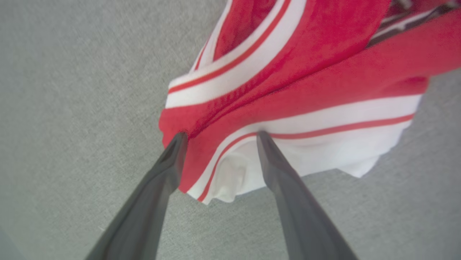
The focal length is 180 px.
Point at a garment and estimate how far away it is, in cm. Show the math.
Location: (287, 78)
Edges: (166, 101), (418, 101)
Apparent span = 418 - 166 = 252 px
Real span ≈ 15.9 cm
Depth = focal length · real span / apparent span = 180 · 15.9 / 252 = 11.4 cm
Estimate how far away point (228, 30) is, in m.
0.108
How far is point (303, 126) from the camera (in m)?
0.105
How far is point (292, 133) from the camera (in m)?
0.107
